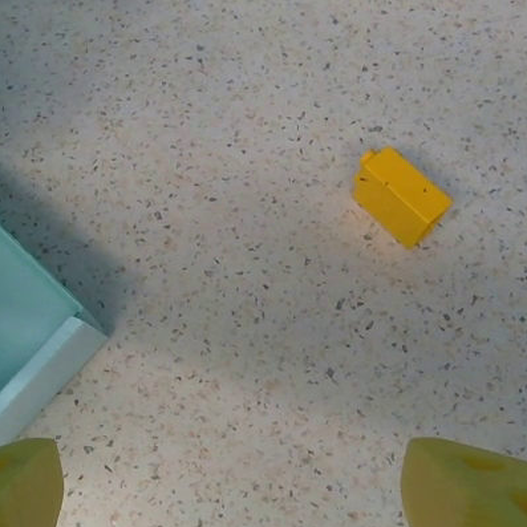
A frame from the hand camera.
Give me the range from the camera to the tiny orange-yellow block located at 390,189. 22.3 cm
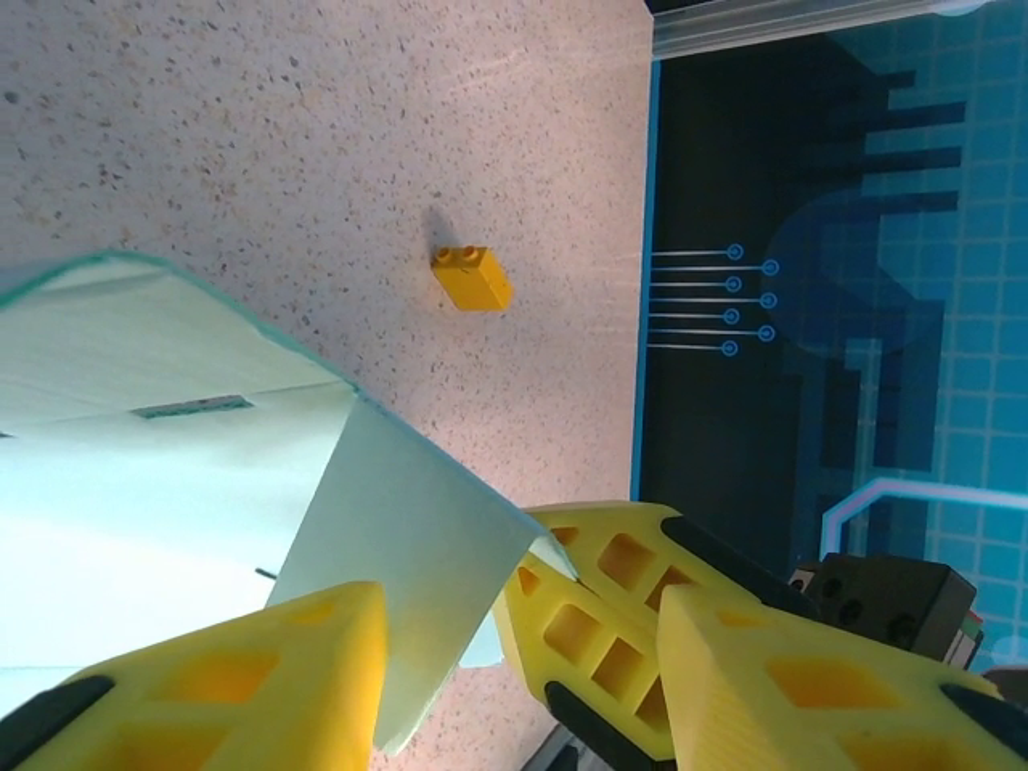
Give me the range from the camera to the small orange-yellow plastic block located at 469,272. 34.0 cm
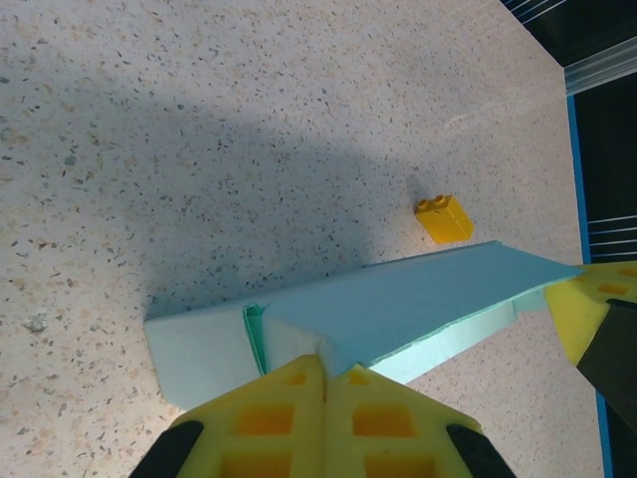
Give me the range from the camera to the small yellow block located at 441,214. 31.0 cm
